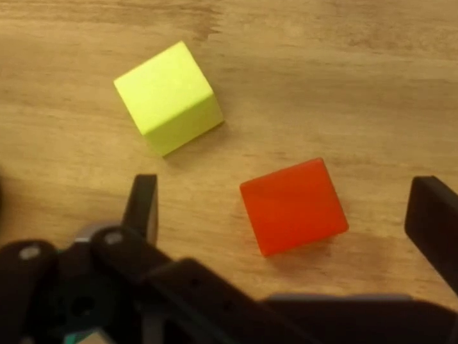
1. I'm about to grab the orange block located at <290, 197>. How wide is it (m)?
0.032m
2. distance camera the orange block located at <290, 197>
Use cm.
17.2cm
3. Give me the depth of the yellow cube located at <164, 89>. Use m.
0.193m
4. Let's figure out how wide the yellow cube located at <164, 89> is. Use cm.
3.3cm
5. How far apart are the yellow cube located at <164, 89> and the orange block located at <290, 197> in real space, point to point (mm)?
66mm
